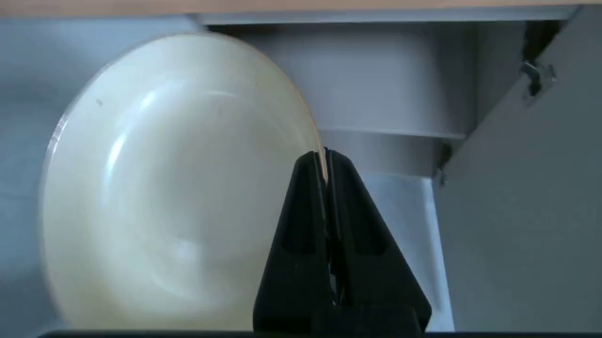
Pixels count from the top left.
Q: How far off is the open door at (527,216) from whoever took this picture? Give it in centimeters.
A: ~41.2 centimeters
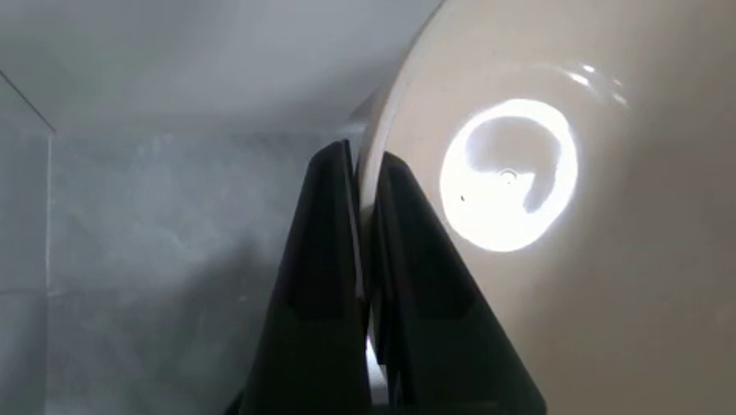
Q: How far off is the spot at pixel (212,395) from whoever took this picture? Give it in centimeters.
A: ~79.6 centimeters
